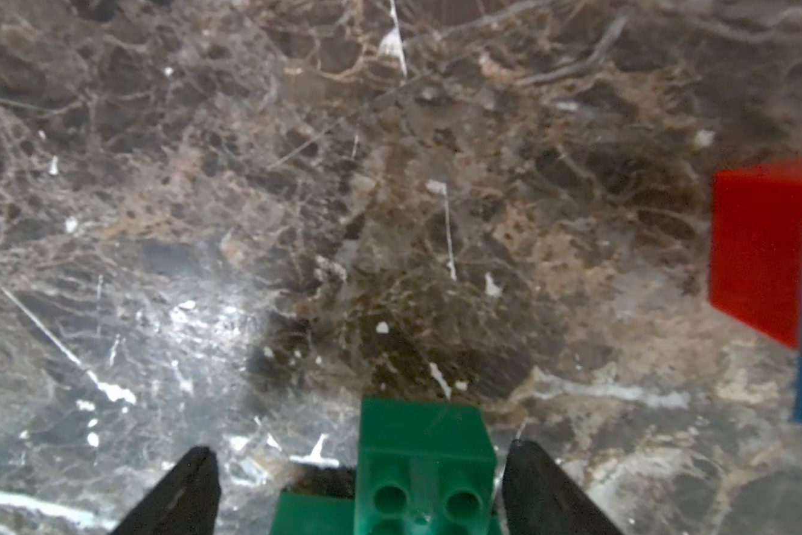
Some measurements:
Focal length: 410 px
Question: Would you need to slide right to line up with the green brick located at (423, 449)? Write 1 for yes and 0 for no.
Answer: 1

